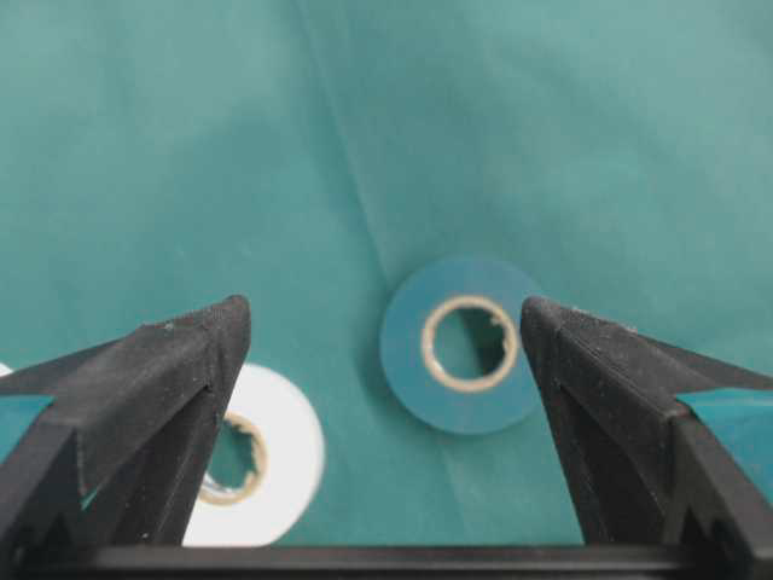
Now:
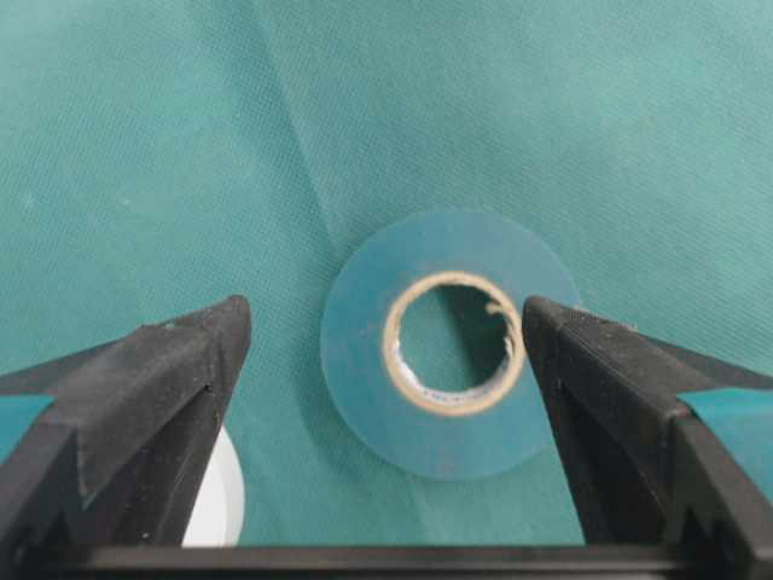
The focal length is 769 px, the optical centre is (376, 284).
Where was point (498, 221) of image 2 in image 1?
[499, 265]
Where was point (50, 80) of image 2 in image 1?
[197, 167]
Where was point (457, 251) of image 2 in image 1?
[472, 285]
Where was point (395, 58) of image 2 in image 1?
[431, 156]
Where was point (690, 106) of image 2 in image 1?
[628, 190]
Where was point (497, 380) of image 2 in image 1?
[498, 369]
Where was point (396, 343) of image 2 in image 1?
[431, 346]
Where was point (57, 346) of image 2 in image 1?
hidden
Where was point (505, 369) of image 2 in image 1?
[503, 361]
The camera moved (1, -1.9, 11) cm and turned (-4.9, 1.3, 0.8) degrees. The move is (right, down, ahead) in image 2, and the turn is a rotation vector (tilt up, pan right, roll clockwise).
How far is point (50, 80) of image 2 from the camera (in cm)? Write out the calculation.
Match in image 1: (197, 167)
Lens distortion: small
Corrected for the turn = (197, 167) rotated by (4.9, -1.3, -0.8) degrees = (173, 101)
Shift in x = 173 - 50 = 123 px
Pixels from centre = 173 - 376 = -203 px
Depth = (focal length · move right - pixels from centre · move ahead) / shift = (769 · 1 - (-203) · 11) / 123 = (769 - (-2233)) / 123 = 3002 / 123 = 24.4 cm
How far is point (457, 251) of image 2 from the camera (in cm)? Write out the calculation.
Match in image 1: (472, 285)
Lens distortion: small
Corrected for the turn = (472, 285) rotated by (4.9, -1.3, -0.8) degrees = (454, 218)
Shift in y = 218 - 251 = -33 px
Pixels from centre = 218 - 284 = -66 px
Depth = (focal length · move down - pixels from centre · move ahead) / shift = (769 · (-1.9) - (-66) · 11) / (-33) = (-1461.1 - (-726)) / (-33) = -735.1 / (-33) = 22.3 cm
